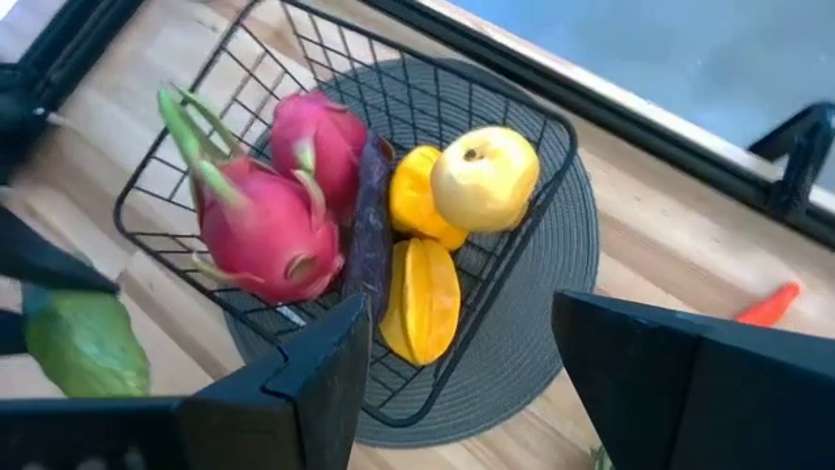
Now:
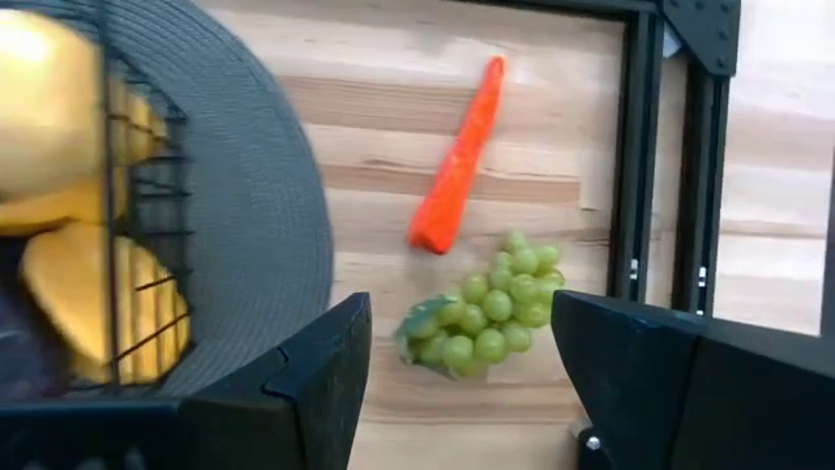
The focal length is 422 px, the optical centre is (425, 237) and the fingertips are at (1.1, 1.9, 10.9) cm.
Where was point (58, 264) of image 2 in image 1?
[417, 264]
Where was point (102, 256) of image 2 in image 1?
[442, 270]
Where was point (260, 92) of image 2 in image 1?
[583, 216]
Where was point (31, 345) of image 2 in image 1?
[385, 303]
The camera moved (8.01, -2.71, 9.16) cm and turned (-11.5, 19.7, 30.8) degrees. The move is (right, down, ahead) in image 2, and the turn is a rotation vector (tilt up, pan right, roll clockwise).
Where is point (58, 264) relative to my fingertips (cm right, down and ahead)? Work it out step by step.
Same point in image 1: (417, 264)
Lens distortion: small
Corrected for the turn = (417, 264) rotated by (11.5, -19.7, -30.8) degrees = (264, 222)
Disparity in x = 264 − 58 = 206 px
Pixels from centre = 264 − 425 = -161 px
Depth = (focal length × move right − pixels from centre × move ahead) ÷ disparity = (422 × 8.01 − (-161) × 9.16) ÷ 206 = (3380.22 − (-1474.76)) ÷ 206 = 4854.98 ÷ 206 = 23.6 cm
Right of the camera ≈ -20.9 cm
Down from the camera ≈ 1.5 cm
Offset = (right, down, depth) − fingertips = (-20.9, 1.5, 23.6) − (1.1, 1.9, 10.9) = (-22.0, -0.4, 12.7) cm
Between the fingers? no
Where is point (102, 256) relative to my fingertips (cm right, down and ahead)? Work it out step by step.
Same point in image 1: (442, 270)
Lens distortion: small
Corrected for the turn = (442, 270) rotated by (11.5, -19.7, -30.8) degrees = (292, 214)
Disparity in x = 292 − 102 = 190 px
Pixels from centre = 292 − 425 = -133 px
Depth = (focal length × move right − pixels from centre × move ahead) ÷ disparity = (422 × 8.01 − (-133) × 9.16) ÷ 190 = (3380.22 − (-1218.28)) ÷ 190 = 4598.5 ÷ 190 = 24.2 cm
Right of the camera ≈ -18.8 cm
Down from the camera ≈ 1.1 cm
Offset = (right, down, depth) − fingertips = (-18.8, 1.1, 24.2) − (1.1, 1.9, 10.9) = (-19.9, -0.8, 13.3) cm
Between the fingers? no
